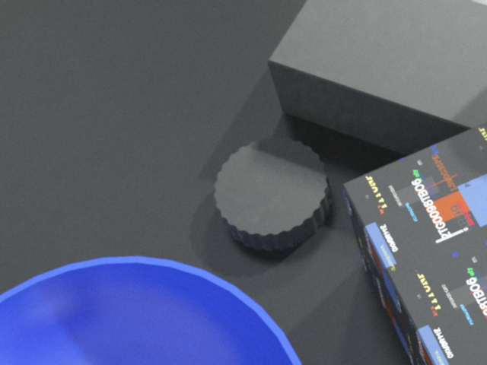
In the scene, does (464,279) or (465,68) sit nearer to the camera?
(464,279)

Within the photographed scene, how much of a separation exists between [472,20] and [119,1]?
206 millimetres

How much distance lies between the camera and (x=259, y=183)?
596 millimetres

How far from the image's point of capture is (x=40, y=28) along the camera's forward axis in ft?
2.287

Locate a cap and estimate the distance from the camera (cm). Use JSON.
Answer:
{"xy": [273, 194], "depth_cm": 59.1}

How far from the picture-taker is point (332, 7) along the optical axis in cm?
60.7

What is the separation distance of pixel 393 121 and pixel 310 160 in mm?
44

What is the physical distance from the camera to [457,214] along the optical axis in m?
0.503

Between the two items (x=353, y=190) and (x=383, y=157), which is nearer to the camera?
(x=353, y=190)

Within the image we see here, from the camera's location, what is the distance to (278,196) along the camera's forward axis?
590 millimetres

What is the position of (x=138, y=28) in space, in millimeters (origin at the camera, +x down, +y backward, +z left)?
(-82, -682, 56)

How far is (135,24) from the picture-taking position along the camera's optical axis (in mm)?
684

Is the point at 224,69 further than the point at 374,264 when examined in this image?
Yes

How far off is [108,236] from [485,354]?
21.6 centimetres

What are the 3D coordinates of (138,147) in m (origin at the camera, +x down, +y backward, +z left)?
(-0.017, -0.640, 0.053)

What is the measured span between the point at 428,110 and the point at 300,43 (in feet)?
0.241

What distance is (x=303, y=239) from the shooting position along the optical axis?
0.590 meters

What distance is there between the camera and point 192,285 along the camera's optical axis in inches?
21.57
